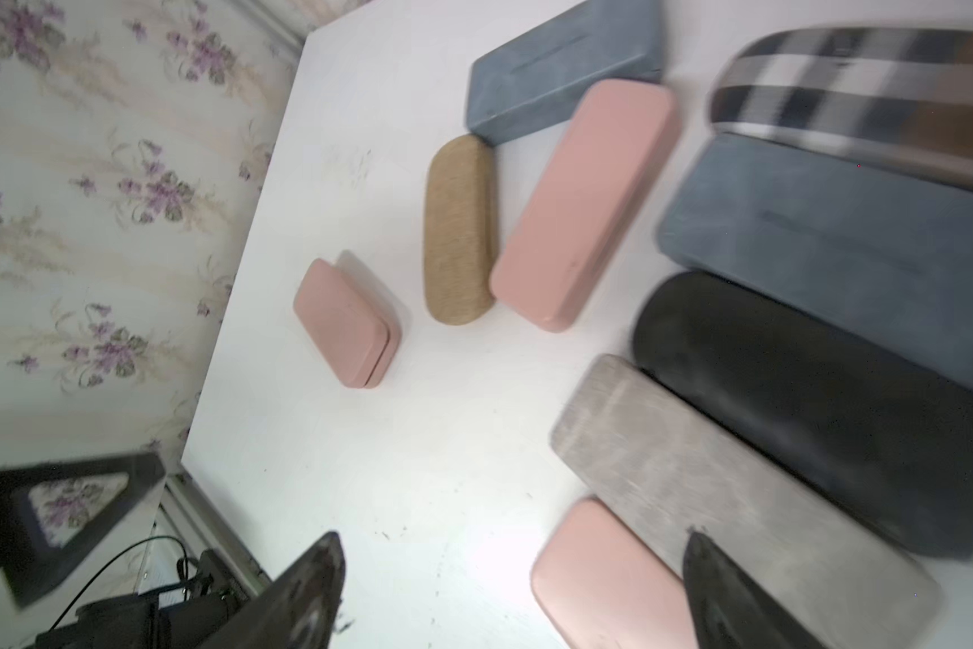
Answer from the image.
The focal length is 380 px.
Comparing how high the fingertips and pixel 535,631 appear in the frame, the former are higher.
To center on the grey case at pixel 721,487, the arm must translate right.
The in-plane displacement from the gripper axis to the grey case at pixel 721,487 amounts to 0.102 m to the right and 0.051 m down.
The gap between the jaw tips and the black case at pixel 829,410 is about 0.157 m.
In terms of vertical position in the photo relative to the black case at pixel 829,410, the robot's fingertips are further down.
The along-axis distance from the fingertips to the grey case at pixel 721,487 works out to 0.069 m.
